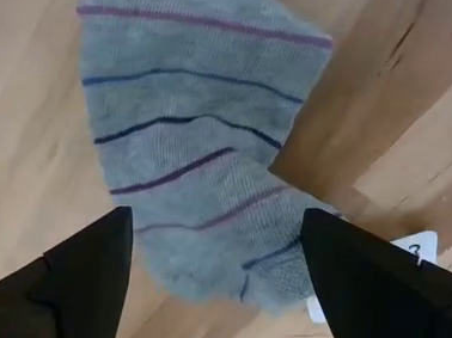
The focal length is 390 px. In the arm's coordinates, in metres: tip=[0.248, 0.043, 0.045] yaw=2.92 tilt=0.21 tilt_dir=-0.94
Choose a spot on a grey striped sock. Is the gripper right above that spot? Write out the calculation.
Grey striped sock: at (197, 151)
Where the gripper would land: (221, 214)
Error right in the image ~ -0.009 m
Error up in the image ~ 0.019 m
Image right, in the arm's axes = (cos(yaw), sin(yaw)) = (cos(2.92), sin(2.92)) = (-0.976, 0.220)
Image up, in the arm's axes = (-sin(yaw), cos(yaw)) = (-0.220, -0.976)
Move = error right * image right + error up * image up = -0.009 * (-0.976, 0.220) + 0.019 * (-0.220, -0.976) = (0.005, -0.021) m
Target = tip + move = (0.248, 0.043) + (0.005, -0.021) = (0.253, 0.022) m
Distance to move = sqrt(0.005**2 + (-0.021)**2) = 0.022 m
Lined up (within 0.02 m)? 0.022 >= 0.02, so no
